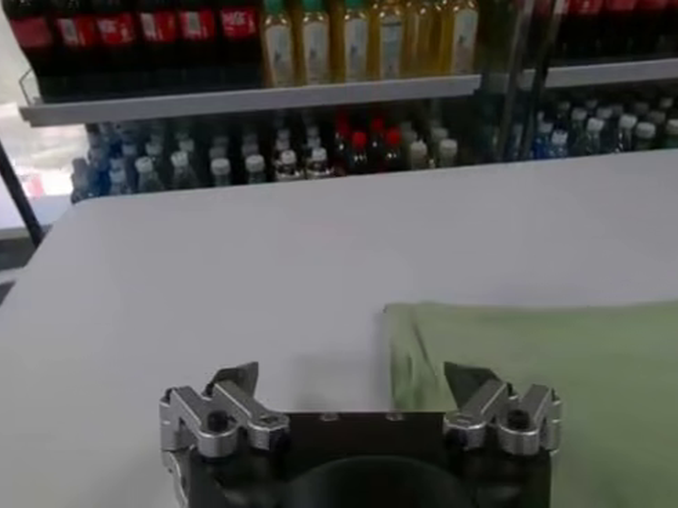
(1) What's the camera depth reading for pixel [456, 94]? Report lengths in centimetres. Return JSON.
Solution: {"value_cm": 93.2}
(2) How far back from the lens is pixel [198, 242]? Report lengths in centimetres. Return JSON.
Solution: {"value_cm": 35.1}
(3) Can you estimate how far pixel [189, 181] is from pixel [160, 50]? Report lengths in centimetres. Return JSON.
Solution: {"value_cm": 25.3}
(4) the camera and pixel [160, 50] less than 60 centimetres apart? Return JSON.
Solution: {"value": false}
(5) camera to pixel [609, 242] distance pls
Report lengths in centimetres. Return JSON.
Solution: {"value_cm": 34.7}
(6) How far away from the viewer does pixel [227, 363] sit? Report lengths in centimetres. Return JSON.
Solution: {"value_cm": 25.6}
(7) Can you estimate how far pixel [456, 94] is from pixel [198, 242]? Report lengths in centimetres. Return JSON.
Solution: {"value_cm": 74.6}
